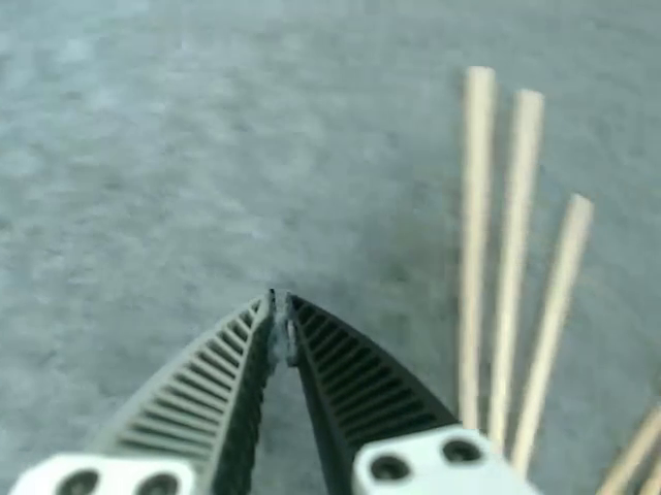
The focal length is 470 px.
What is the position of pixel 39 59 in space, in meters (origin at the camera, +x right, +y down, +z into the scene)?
(-0.080, -0.053, 0.129)

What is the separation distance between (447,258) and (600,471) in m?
0.109

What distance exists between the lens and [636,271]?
20.0 centimetres

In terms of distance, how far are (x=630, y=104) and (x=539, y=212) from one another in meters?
0.071

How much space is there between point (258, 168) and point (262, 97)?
0.076 ft

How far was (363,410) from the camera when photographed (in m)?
0.087

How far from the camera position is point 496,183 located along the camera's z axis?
0.179m

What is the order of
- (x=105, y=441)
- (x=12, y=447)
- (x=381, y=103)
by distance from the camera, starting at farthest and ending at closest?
(x=381, y=103) → (x=12, y=447) → (x=105, y=441)

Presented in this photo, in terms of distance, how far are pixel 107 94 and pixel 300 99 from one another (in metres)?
0.057

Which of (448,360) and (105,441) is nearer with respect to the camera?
(105,441)

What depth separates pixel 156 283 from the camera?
0.448 ft

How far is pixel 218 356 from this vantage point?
101mm

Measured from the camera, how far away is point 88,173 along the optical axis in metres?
0.132

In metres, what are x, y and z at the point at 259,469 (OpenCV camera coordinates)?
(-0.022, 0.067, 0.142)

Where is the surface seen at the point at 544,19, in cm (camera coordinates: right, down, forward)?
(8.6, -9.3, 18.9)

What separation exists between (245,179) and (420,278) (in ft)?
0.230

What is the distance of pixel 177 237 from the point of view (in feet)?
0.456

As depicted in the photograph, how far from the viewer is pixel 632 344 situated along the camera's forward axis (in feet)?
0.648

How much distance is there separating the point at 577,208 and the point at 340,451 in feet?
0.514

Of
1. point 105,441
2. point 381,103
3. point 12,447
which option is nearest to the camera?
point 105,441

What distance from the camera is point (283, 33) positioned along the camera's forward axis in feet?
0.502

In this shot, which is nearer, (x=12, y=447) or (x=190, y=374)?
(x=190, y=374)

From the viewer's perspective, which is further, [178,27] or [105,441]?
[178,27]
